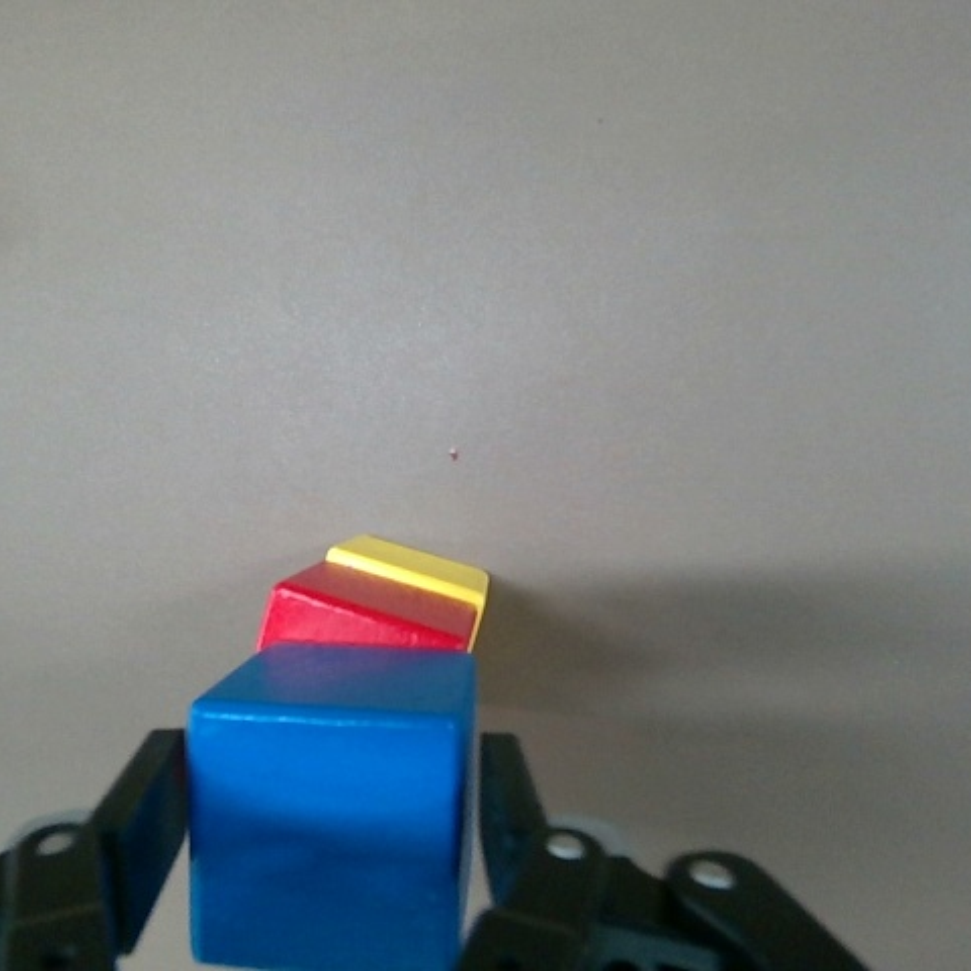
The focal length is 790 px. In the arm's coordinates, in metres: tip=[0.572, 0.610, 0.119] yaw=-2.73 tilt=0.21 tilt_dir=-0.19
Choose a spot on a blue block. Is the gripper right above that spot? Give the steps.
Blue block: pixel (330, 810)
Spot straight below the gripper: (339, 773)
Error right in the image: about 0.005 m
Error up in the image: about 0.004 m
Image right, in the arm's axes = (cos(yaw), sin(yaw)) = (cos(-2.73), sin(-2.73)) = (-0.916, -0.400)
Image up, in the arm's axes = (-sin(yaw), cos(yaw)) = (0.400, -0.916)
Move = error right * image right + error up * image up = 0.005 * (-0.916, -0.400) + 0.004 * (0.400, -0.916) = (-0.003, -0.006) m
Goal = tip + move = (0.572, 0.610) + (-0.003, -0.006) = (0.569, 0.604) m
Length of the move = sqrt((-0.003)^2 + (-0.006)^2) = 0.007 m
Lined up (within 0.02 m)? 0.007 < 0.02, so yes
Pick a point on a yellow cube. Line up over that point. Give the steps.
Yellow cube: pixel (407, 569)
Spot straight below the gripper: (339, 773)
Error right in the image: about 0.002 m
Error up in the image: about 0.035 m
Image right, in the arm's axes = (cos(yaw), sin(yaw)) = (cos(-2.73), sin(-2.73)) = (-0.916, -0.400)
Image up, in the arm's axes = (-sin(yaw), cos(yaw)) = (0.400, -0.916)
Move = error right * image right + error up * image up = 0.002 * (-0.916, -0.400) + 0.035 * (0.400, -0.916) = (0.012, -0.033) m
Goal = tip + move = (0.572, 0.610) + (0.012, -0.033) = (0.584, 0.577) m
Length of the move = sqrt(0.012^2 + (-0.033)^2) = 0.035 m
Lined up before the move (within 0.02 m)? 0.035 >= 0.02, so no
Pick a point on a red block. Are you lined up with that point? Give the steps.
Red block: pixel (357, 611)
Spot straight below the gripper: (339, 773)
Error right in the image: about -0.002 m
Error up in the image: about 0.030 m
Image right, in the arm's axes = (cos(yaw), sin(yaw)) = (cos(-2.73), sin(-2.73)) = (-0.916, -0.400)
Image up, in the arm's axes = (-sin(yaw), cos(yaw)) = (0.400, -0.916)
Move = error right * image right + error up * image up = -0.002 * (-0.916, -0.400) + 0.030 * (0.400, -0.916) = (0.014, -0.027) m
Goal = tip + move = (0.572, 0.610) + (0.014, -0.027) = (0.586, 0.583) m
Length of the move = sqrt(0.014^2 + (-0.027)^2) = 0.030 m
Lined up (within 0.02 m)? 0.030 >= 0.02, so no
